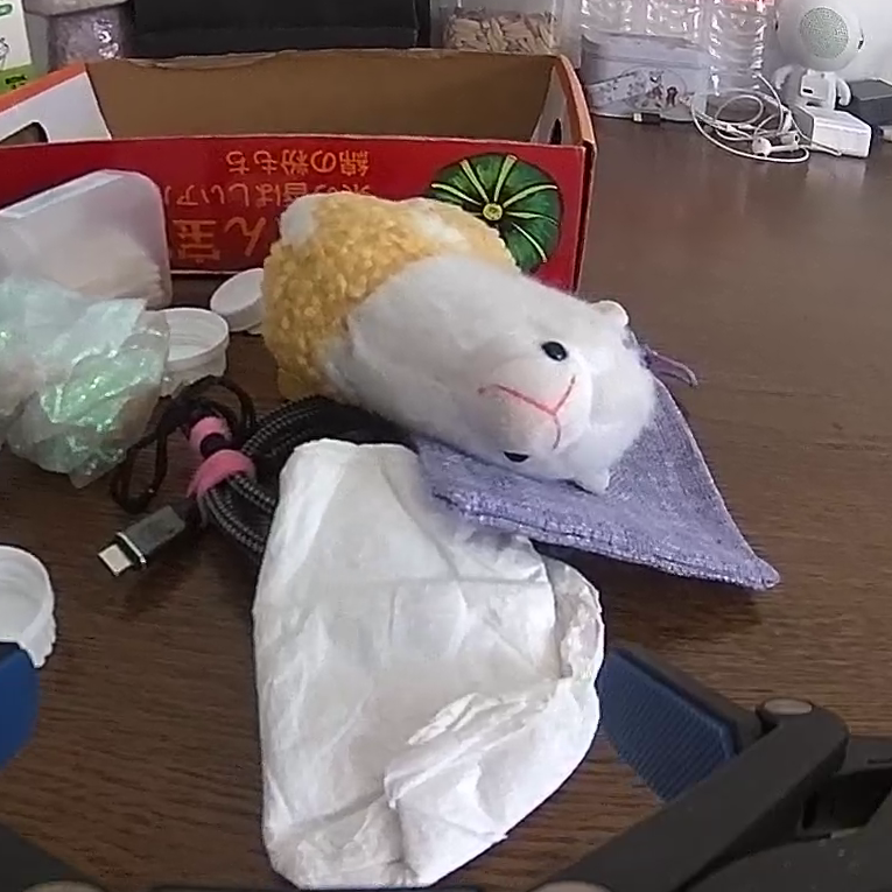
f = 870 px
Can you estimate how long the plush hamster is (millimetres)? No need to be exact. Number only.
111
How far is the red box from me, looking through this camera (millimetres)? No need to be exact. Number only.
335
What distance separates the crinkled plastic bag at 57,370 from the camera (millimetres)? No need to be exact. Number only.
235
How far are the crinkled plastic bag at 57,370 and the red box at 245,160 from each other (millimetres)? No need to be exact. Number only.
144
